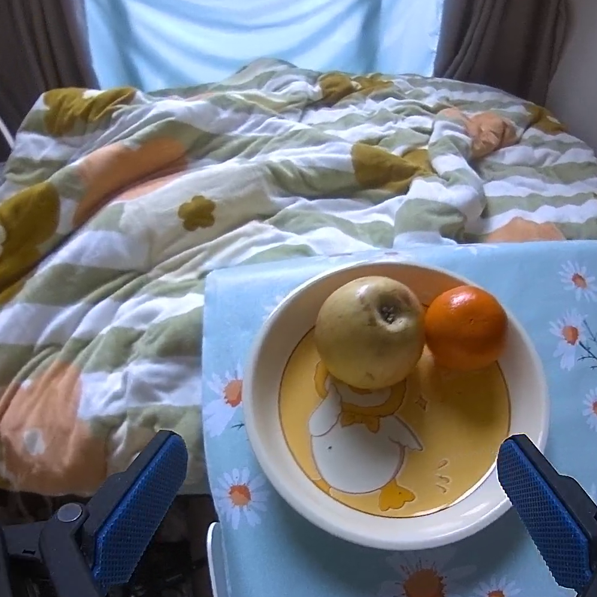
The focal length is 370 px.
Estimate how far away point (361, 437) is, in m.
0.23
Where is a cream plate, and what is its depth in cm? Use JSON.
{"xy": [384, 469], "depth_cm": 21.9}
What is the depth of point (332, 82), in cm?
89.8
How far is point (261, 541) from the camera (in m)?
0.20
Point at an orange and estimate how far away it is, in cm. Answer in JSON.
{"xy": [464, 318], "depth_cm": 22.5}
